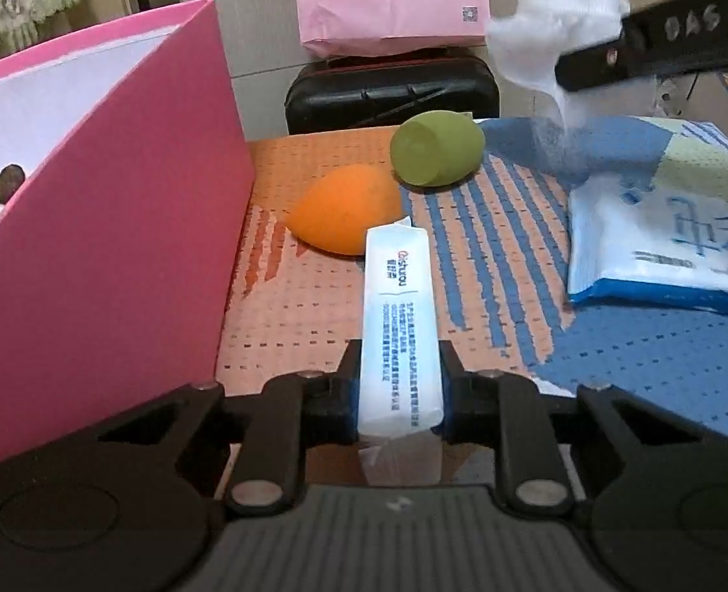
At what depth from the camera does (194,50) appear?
17.2cm

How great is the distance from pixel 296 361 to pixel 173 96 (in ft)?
0.347

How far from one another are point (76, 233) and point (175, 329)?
58mm

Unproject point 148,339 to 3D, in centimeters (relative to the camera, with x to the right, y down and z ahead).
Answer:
(-6.0, 1.3, 12.6)

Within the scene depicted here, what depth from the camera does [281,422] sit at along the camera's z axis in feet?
0.288

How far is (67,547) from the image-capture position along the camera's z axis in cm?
4.6

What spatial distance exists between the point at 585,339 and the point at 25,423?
0.174 metres

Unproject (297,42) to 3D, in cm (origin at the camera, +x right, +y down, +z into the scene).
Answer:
(-13.3, -47.6, 83.3)

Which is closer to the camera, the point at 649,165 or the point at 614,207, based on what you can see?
the point at 614,207

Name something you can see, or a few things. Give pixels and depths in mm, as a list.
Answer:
- patterned cloth [684, 371]: 150 mm
- narrow white tissue pack [399, 306]: 140 mm
- green sponge [438, 147]: 230 mm
- pink box [85, 240]: 97 mm
- orange sponge [345, 217]: 198 mm

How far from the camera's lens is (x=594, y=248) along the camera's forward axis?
17.3cm

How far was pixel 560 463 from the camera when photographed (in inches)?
2.72

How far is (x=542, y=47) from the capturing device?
0.592ft

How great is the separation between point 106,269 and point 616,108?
206mm

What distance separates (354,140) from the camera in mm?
298

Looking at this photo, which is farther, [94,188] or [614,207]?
[614,207]

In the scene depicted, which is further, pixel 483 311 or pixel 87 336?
pixel 483 311

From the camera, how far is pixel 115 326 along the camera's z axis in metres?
0.108
